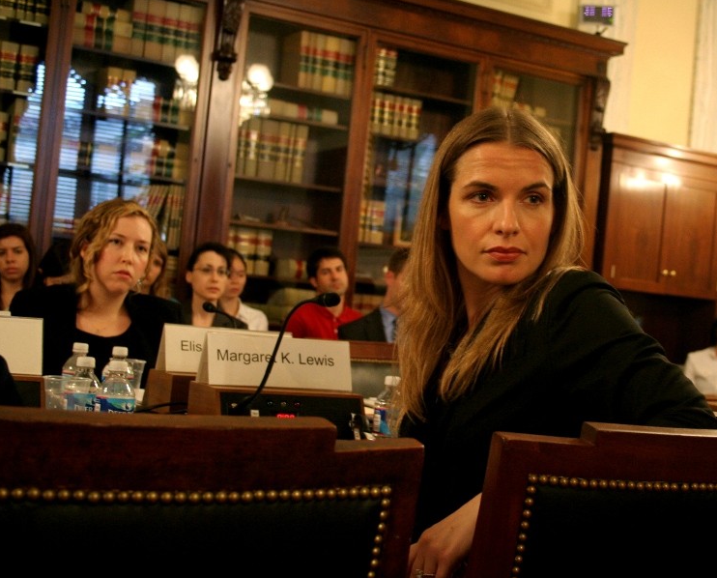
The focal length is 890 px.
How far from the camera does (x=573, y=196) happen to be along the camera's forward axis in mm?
1329

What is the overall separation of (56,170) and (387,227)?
1795 millimetres

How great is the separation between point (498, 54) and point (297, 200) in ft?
4.67

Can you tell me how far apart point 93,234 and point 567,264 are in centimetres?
204

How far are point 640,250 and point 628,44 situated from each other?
4.52 ft

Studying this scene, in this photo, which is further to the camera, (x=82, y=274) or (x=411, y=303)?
(x=82, y=274)

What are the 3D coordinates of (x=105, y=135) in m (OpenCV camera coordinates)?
(-1.25, -0.76, 4.40)

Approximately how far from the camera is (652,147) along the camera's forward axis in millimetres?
5554

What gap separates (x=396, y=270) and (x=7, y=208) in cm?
189

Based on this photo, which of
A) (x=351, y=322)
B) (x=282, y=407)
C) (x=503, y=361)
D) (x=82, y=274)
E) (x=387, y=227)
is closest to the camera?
(x=503, y=361)

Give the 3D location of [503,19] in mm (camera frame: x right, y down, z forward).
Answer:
(818, -1514, 4985)

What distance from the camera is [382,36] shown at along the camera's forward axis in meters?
4.81

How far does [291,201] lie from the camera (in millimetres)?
4864

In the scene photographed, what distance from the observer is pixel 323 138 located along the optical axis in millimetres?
4864

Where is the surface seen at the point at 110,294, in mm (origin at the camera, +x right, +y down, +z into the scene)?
(-805, 17, 2876)

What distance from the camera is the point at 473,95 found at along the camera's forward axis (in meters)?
5.05

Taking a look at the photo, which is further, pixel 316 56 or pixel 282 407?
pixel 316 56

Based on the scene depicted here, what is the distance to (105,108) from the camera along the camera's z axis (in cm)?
438

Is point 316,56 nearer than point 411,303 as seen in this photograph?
No

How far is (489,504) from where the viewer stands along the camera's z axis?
778 millimetres

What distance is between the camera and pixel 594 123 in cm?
531

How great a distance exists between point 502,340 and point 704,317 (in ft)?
17.2

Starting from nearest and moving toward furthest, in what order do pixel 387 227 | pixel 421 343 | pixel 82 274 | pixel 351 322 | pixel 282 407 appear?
1. pixel 421 343
2. pixel 282 407
3. pixel 82 274
4. pixel 351 322
5. pixel 387 227
